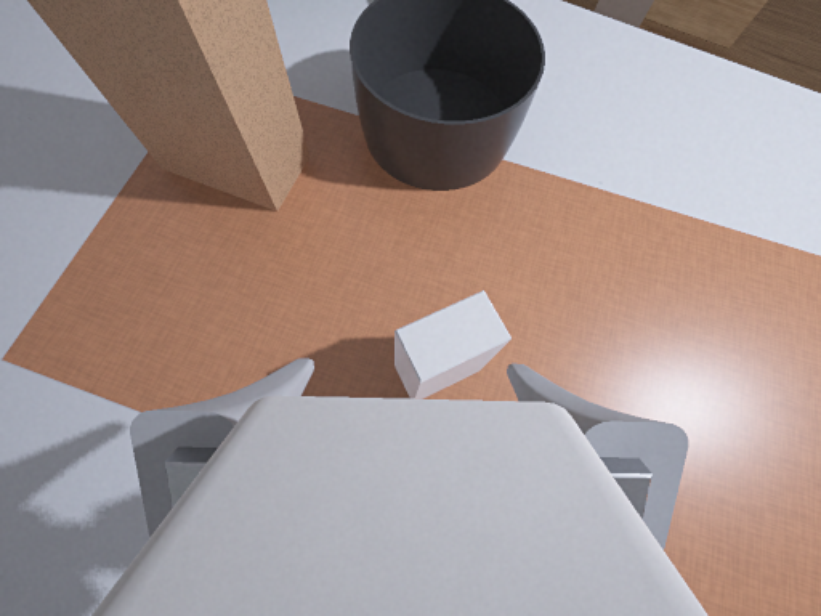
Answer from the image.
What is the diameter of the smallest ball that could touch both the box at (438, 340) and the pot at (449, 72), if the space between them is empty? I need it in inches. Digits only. 4.3
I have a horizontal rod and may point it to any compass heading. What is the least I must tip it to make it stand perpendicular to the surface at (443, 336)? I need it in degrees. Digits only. 90
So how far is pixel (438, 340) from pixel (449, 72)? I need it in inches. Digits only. 10.3
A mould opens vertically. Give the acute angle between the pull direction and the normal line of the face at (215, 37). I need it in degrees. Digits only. 90
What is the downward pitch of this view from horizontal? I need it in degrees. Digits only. 70
